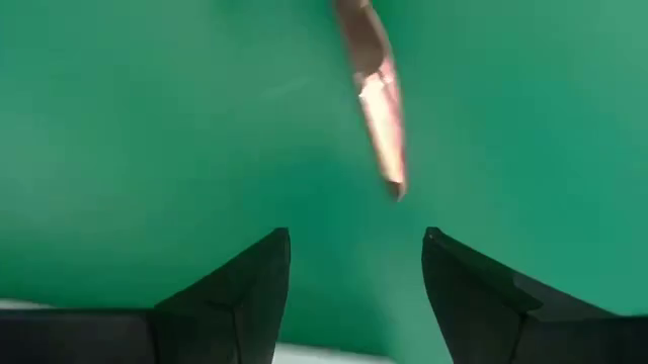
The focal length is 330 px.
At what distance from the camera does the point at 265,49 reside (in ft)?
0.54

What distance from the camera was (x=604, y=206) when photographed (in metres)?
0.17

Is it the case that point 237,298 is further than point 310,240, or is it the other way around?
point 310,240

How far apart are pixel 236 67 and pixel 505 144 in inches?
5.72

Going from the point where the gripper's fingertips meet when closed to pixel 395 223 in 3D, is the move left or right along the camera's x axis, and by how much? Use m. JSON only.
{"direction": "right", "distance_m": 0.026}

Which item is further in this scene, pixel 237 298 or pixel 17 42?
pixel 17 42

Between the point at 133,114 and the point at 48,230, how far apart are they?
7.6 cm

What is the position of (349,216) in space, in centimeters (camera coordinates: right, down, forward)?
(1.3, 1.7, 17.2)

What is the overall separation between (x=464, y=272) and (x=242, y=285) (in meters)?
0.05

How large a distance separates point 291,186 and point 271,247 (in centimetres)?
8.6

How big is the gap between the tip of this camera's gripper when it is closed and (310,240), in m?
0.07

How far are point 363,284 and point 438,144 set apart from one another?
0.275ft

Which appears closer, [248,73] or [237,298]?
[237,298]

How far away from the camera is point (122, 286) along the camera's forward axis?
0.564ft

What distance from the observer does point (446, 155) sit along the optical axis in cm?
17.0

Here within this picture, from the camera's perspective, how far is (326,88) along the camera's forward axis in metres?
0.17

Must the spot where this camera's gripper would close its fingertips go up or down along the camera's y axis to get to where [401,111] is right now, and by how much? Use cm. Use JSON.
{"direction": "up", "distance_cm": 5.6}

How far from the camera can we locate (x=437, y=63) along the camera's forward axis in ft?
0.55

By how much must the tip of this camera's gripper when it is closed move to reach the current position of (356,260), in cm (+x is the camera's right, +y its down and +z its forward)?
(0.6, 2.2, 6.4)

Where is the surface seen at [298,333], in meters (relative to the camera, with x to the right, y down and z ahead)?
(-0.015, 0.081, 0.175)

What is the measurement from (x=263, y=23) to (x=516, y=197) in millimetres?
160

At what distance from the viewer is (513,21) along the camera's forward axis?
16.7cm

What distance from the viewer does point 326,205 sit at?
6.75 inches

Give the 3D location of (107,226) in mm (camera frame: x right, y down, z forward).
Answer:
(-114, 23, 170)

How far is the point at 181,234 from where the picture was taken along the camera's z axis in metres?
0.17
